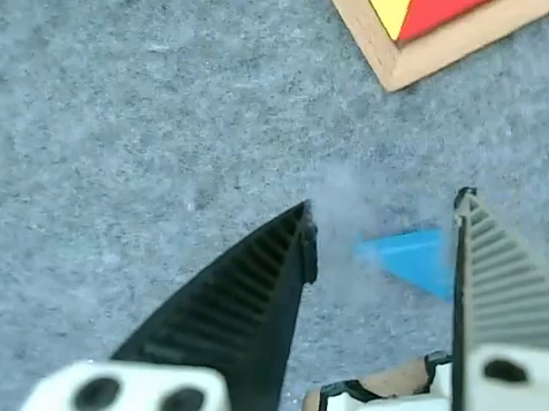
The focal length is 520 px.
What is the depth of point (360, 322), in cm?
22.4
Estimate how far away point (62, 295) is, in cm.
22.1
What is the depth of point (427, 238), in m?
0.198
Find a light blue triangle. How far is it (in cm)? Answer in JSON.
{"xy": [416, 256], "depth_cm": 19.9}
